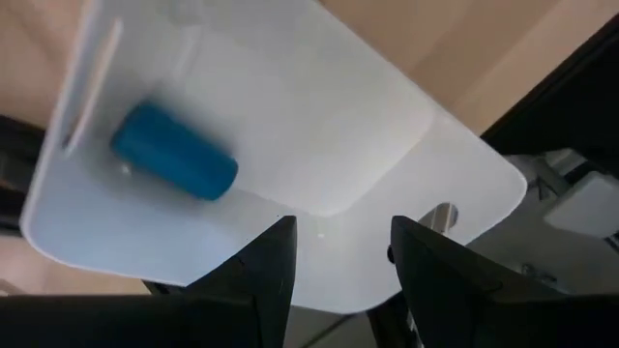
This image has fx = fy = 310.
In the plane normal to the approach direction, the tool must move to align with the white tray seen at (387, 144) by 4.3 centimetres right and 0.1 centimetres up.
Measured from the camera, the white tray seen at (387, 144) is 22.3 centimetres away.
